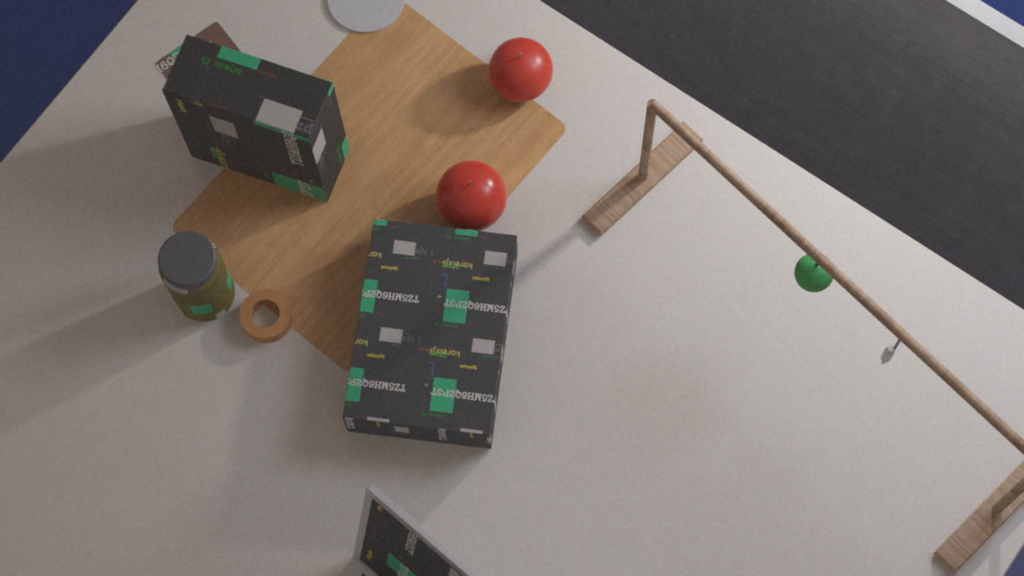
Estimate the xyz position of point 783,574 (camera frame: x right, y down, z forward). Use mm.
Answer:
(282, 298, 2084)

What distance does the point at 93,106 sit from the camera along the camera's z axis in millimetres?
2257

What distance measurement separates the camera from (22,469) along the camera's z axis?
2.130 m

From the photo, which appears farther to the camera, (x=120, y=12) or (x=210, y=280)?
(x=120, y=12)

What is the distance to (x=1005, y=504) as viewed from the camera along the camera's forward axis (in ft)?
6.698

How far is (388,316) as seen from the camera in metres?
2.111

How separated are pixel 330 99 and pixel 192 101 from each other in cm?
14.1

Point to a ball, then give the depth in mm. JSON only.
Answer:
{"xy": [811, 275], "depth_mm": 1983}

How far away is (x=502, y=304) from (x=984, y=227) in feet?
2.366

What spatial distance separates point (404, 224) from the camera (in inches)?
84.33

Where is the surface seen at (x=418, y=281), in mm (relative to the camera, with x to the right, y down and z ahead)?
(-99, -7, 2122)

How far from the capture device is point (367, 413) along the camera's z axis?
2.079m

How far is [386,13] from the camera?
2.282m

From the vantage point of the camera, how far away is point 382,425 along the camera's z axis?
2.087 meters

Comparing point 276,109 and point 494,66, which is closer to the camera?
point 276,109

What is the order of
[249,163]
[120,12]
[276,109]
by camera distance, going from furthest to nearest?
[120,12], [249,163], [276,109]

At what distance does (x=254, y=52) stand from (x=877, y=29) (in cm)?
70.3

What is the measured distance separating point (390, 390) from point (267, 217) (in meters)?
0.266
